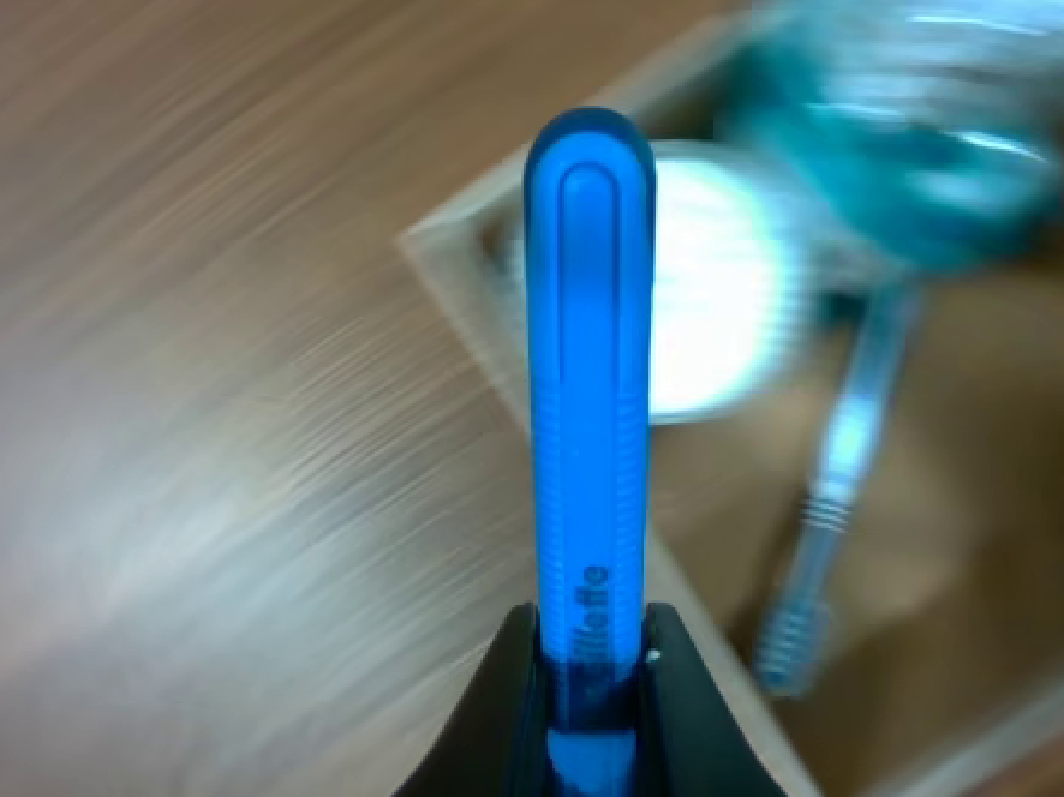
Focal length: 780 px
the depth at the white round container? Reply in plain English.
It's 21.8 cm away.
